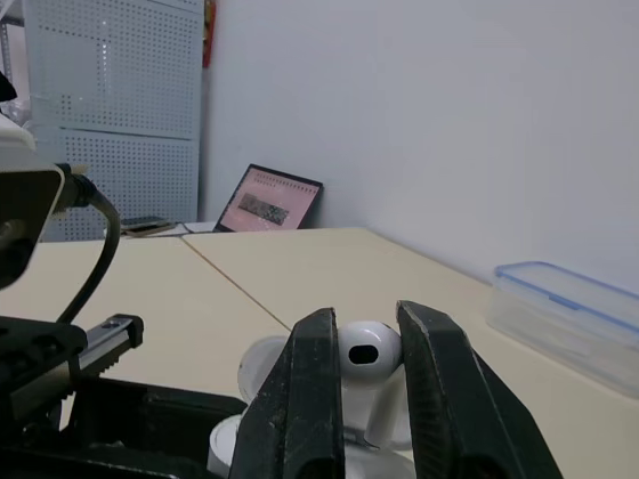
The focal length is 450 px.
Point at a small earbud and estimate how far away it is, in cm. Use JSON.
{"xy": [369, 344], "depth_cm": 9.0}
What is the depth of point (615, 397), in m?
0.45
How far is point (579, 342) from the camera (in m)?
0.48
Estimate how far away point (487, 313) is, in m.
0.56
